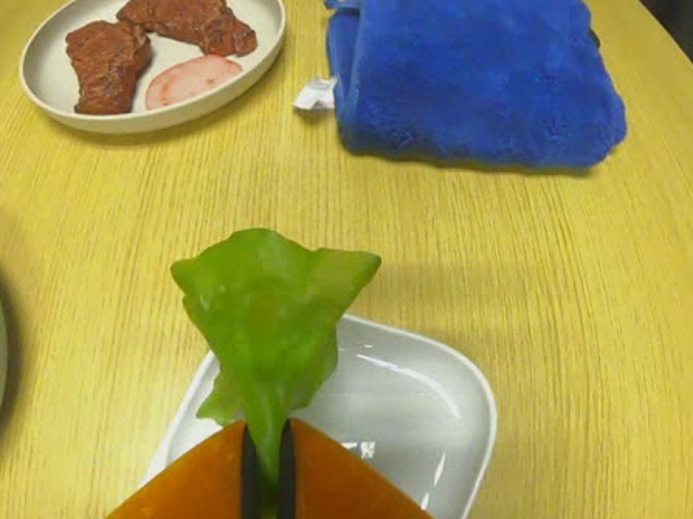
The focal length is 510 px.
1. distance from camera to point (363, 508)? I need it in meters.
0.096 m
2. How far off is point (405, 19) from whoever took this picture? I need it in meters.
0.276 m
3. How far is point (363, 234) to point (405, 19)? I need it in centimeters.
15.3 cm
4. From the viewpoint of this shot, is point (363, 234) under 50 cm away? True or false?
true
